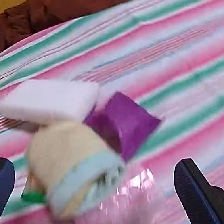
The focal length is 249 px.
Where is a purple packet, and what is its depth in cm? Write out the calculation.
Position in the image: (123, 123)
Edge pixels: (104, 103), (144, 142)
Size in the image = sqrt((144 - 104)^2 + (142 - 103)^2) = 56 px
Real size: about 5.0 cm
Distance = focal length * real size / size in the image = 249 * 5.0 / 56 = 22.2 cm
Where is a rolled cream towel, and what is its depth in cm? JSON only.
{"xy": [78, 166], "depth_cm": 14.6}
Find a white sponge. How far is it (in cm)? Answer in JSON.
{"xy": [51, 99], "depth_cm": 23.5}
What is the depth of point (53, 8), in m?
0.398
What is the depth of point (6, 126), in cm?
27.7
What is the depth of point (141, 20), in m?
0.350
